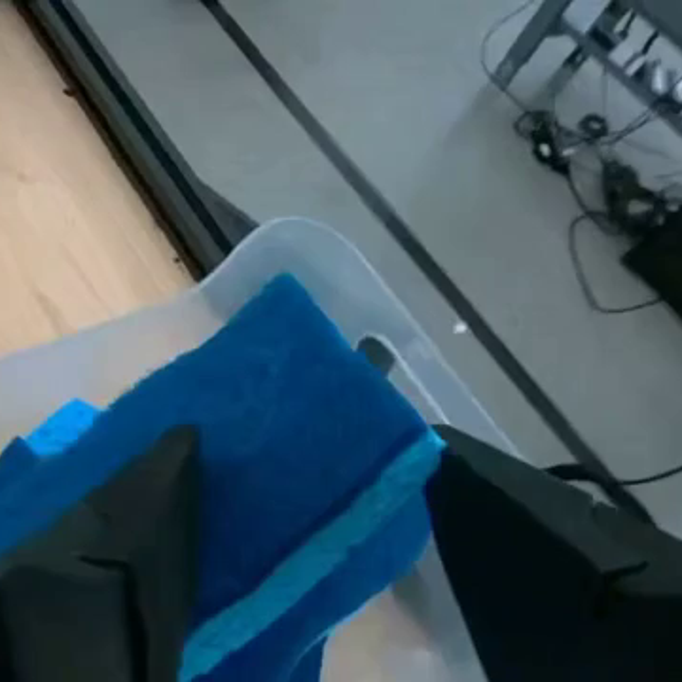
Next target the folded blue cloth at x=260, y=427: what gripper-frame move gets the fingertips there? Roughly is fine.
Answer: 11 millimeters left / 10 millimeters up / 11 millimeters back
